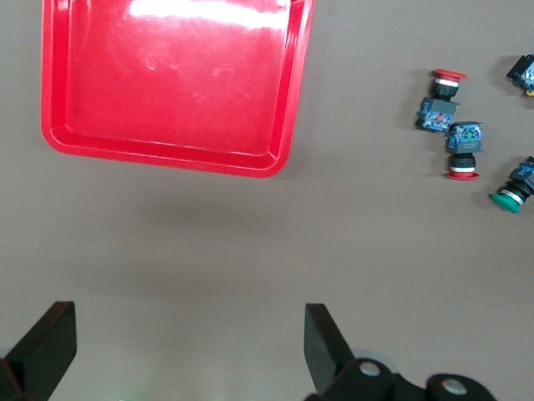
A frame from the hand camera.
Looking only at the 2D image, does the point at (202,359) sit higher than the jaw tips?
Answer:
No.
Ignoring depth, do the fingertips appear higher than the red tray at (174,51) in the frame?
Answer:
No.
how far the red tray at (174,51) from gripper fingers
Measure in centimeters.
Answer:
It's 41.3 centimeters.
